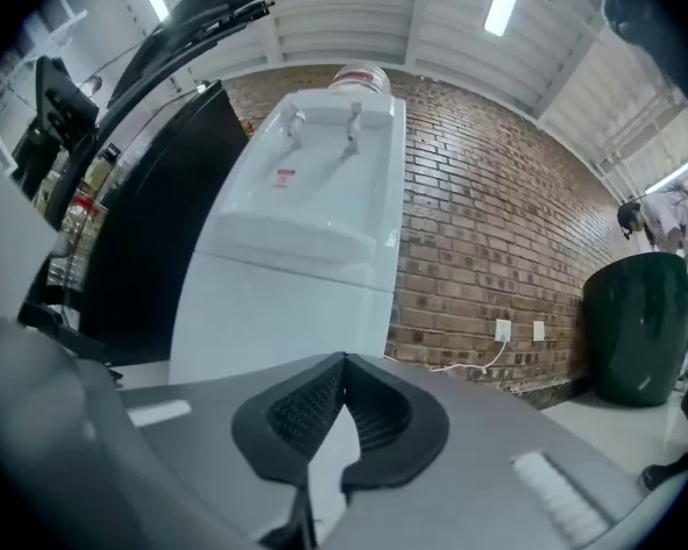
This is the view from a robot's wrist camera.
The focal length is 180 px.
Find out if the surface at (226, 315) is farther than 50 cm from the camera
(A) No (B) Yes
(A)
